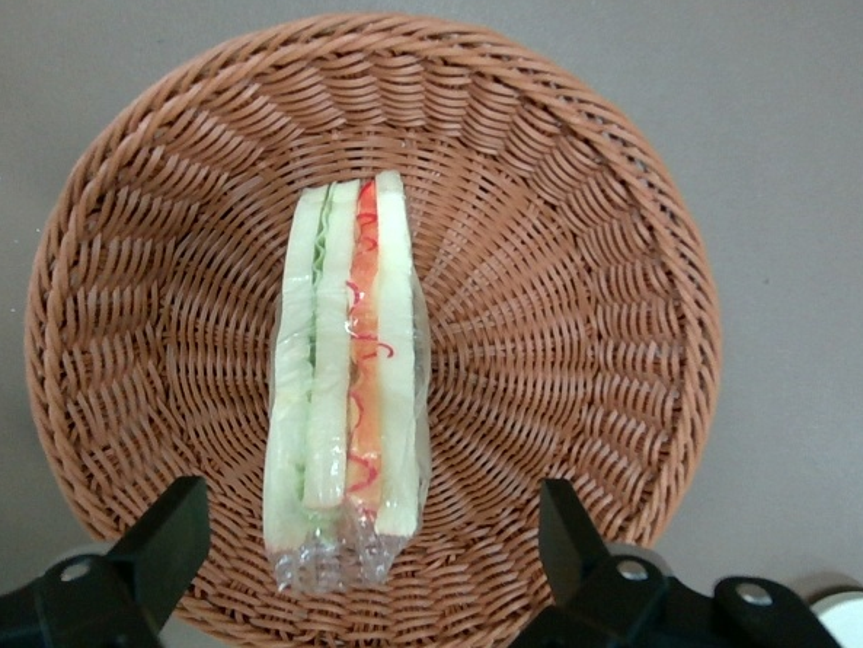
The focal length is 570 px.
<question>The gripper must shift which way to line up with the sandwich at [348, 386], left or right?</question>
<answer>Left.</answer>
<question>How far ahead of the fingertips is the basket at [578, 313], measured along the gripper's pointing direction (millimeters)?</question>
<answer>120 millimetres.</answer>
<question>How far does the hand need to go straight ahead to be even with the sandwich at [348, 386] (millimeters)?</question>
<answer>29 millimetres.</answer>
